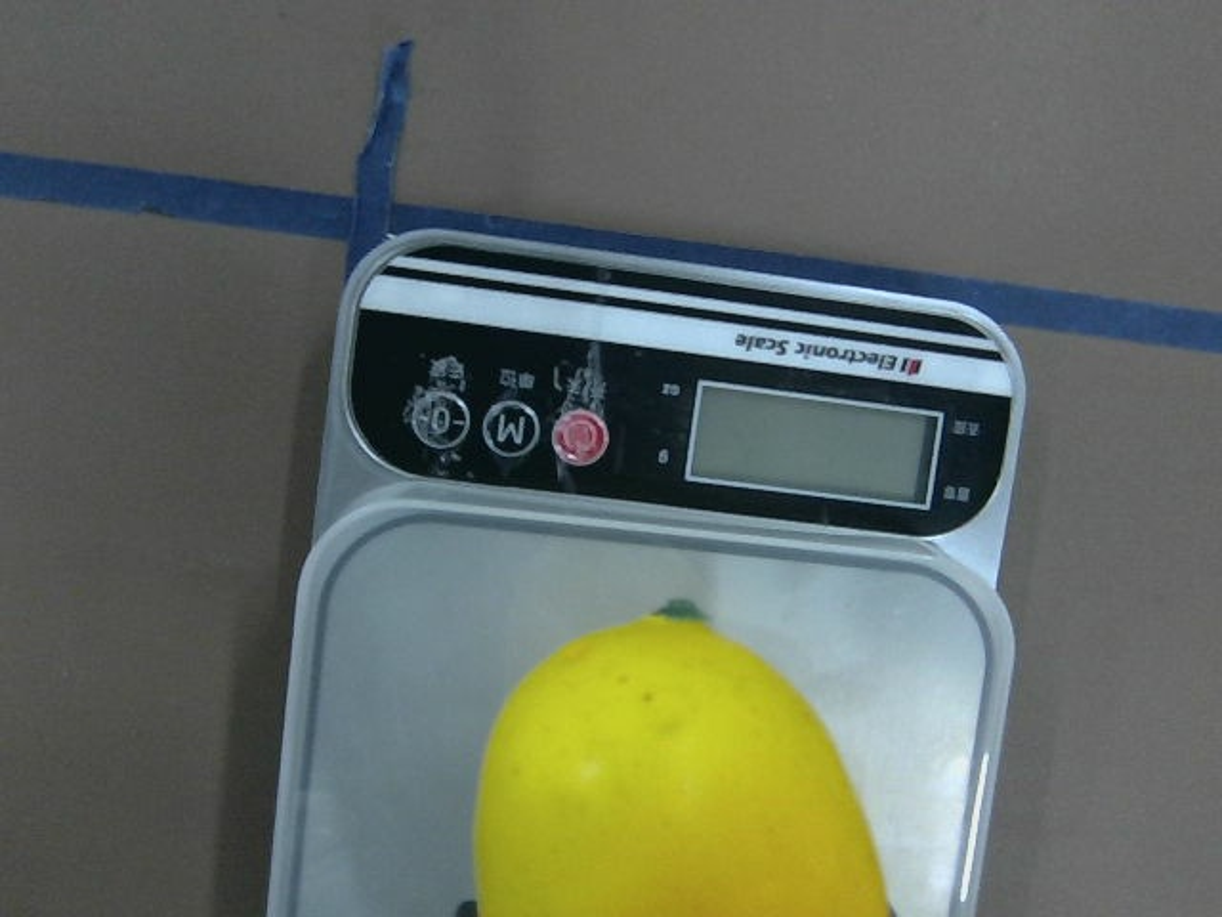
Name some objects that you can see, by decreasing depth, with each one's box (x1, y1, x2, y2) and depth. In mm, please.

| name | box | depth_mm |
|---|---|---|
| blue tape | [391, 204, 1222, 353] | 214 |
| blue tape | [348, 42, 412, 273] | 199 |
| blue tape | [0, 153, 351, 239] | 195 |
| electronic scale | [269, 231, 1023, 917] | 184 |

